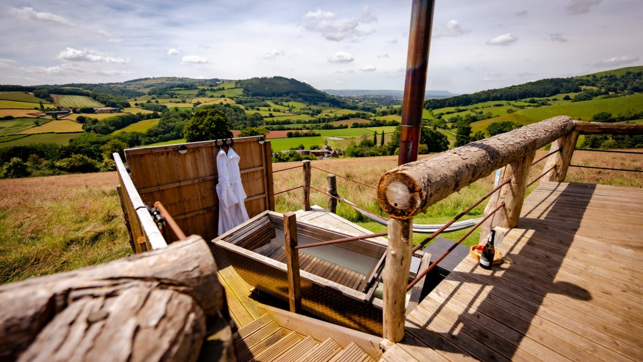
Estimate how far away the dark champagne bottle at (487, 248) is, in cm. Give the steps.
Edge pixels: (492, 229), (485, 268)
Actual size ≈ 40.1 cm
Apparent size = √((492 − 485)² + (268 − 229)²) = 40 px
Focal length ≈ 260 px
Depth = focal length × actual size ÷ apparent size = 260 × 40.1 ÷ 40 = 260.6 cm
